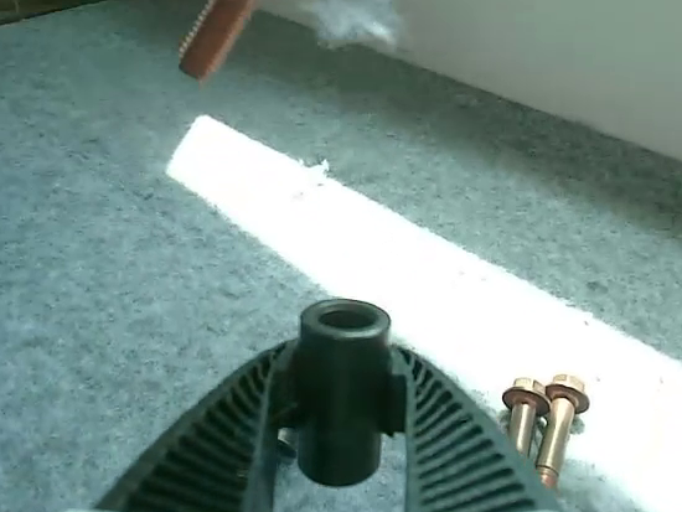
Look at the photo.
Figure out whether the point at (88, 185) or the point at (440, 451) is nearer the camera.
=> point at (440, 451)
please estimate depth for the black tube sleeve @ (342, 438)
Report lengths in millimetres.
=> 116
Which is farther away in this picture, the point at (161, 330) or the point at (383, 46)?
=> point at (383, 46)
